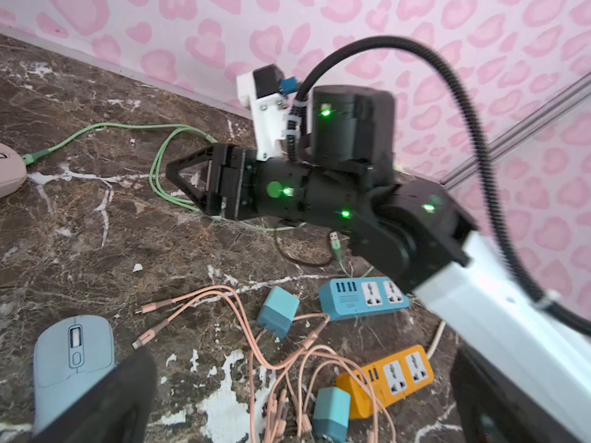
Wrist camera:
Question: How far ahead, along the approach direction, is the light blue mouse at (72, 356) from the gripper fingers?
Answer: About 11.3 cm

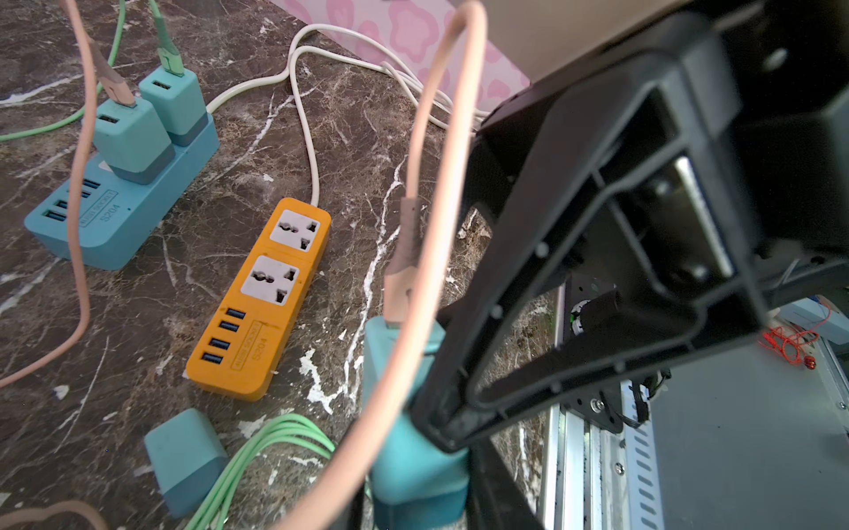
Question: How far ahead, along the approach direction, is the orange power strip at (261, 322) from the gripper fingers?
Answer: About 11.7 cm

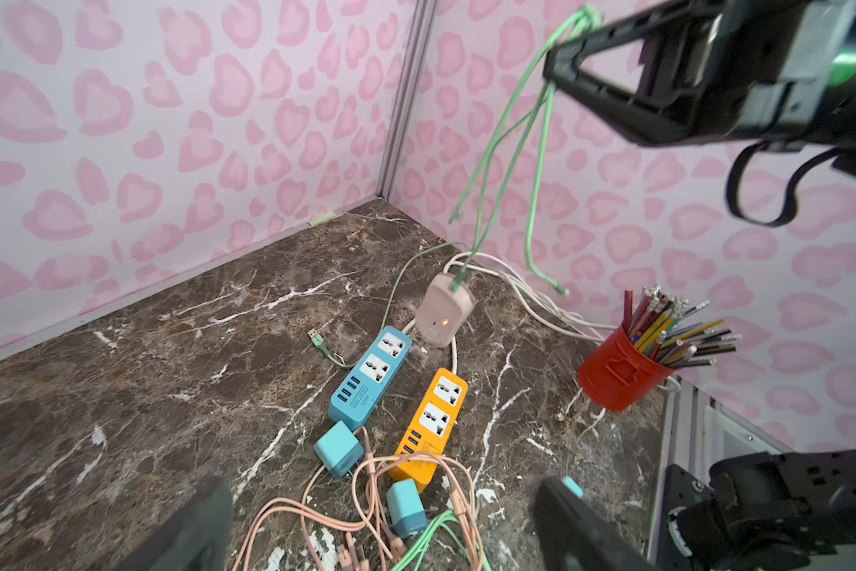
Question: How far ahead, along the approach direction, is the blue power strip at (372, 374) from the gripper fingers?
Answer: About 31.3 cm

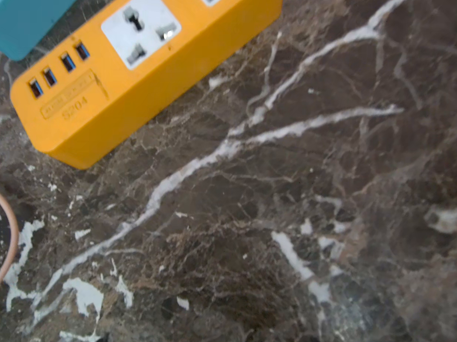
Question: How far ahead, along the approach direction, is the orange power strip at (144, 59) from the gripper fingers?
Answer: About 7.8 cm

